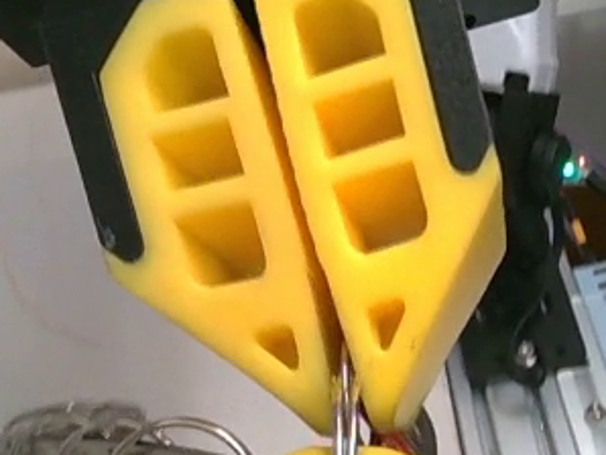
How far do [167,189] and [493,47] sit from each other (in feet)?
1.07

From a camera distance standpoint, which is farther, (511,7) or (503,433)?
(503,433)

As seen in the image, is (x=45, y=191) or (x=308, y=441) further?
(x=45, y=191)

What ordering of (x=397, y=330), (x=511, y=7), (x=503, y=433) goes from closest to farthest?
(x=397, y=330), (x=511, y=7), (x=503, y=433)

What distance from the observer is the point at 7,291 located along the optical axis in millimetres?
592

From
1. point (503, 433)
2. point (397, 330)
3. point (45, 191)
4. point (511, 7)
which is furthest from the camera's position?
point (45, 191)

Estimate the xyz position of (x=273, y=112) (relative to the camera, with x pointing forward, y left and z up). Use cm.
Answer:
(10.8, 0.4, 1.6)

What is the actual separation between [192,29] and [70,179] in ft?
1.92

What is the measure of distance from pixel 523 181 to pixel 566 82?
245mm

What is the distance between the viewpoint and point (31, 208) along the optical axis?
649 millimetres

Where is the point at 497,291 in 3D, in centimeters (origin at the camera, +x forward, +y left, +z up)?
(47.5, -11.6, -3.8)

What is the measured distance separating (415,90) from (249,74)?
0.071ft

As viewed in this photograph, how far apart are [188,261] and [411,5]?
44 millimetres

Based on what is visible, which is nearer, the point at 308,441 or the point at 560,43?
the point at 308,441

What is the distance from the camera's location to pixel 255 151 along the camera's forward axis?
104 millimetres

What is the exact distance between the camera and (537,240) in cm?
47.4

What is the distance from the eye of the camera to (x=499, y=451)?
0.44 meters

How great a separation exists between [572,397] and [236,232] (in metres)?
0.39

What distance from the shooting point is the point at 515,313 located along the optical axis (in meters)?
0.47

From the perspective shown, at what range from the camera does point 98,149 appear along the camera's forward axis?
0.354 feet

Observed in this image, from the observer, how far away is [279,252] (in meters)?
0.10

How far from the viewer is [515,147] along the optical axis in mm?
406

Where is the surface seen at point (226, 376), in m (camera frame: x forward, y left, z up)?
(0.505, 0.047, -0.093)
